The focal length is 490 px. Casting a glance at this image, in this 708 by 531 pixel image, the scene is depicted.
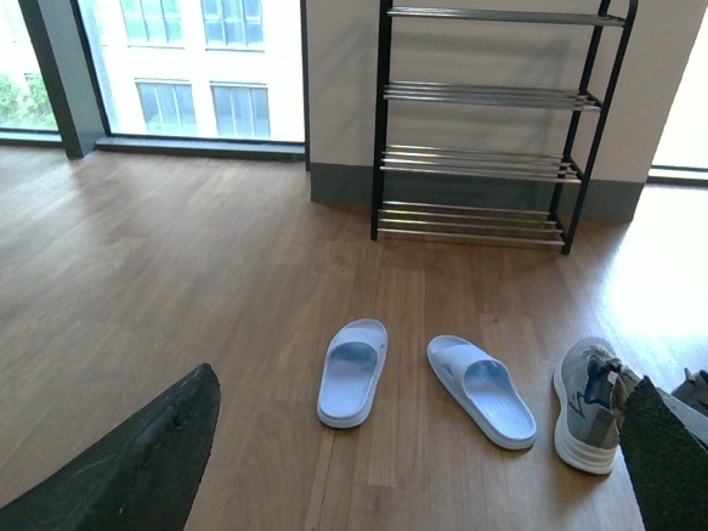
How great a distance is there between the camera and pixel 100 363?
0.842 meters

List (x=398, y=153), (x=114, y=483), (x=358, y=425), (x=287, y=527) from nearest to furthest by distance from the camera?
1. (x=114, y=483)
2. (x=287, y=527)
3. (x=358, y=425)
4. (x=398, y=153)

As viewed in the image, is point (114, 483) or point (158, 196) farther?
point (158, 196)

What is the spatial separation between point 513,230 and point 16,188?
4.844ft

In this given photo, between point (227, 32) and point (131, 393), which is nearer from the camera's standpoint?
point (131, 393)

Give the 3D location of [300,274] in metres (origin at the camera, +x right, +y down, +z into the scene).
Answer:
(-0.117, 0.019, 1.077)

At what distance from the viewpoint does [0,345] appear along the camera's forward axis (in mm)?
885

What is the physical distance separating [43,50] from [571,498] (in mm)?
1914

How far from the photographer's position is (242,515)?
603 millimetres

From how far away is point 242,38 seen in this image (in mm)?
1674

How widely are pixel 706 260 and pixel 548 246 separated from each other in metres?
0.361

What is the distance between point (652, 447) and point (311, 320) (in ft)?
2.839

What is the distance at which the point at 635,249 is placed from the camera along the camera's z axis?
115.5cm

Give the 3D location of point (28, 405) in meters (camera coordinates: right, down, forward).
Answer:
(-0.512, 0.220, 0.763)

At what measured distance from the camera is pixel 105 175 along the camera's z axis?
5.248ft

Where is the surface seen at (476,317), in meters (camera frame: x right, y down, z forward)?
(0.240, 0.102, 0.938)

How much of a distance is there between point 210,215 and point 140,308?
423 millimetres

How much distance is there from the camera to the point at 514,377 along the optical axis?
806 mm

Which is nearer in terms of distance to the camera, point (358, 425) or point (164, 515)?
point (164, 515)

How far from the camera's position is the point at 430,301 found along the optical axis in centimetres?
98.2

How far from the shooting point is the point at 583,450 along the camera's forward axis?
2.033ft

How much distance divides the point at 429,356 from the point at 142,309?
1.888ft

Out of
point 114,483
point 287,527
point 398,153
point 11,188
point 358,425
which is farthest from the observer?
point 11,188
